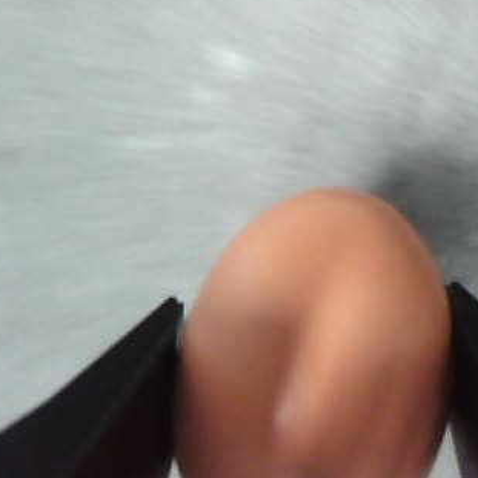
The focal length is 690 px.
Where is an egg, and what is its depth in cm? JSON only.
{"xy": [315, 337], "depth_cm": 9.0}
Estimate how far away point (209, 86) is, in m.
0.171
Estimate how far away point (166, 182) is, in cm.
16.9
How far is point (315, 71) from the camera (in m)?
0.167
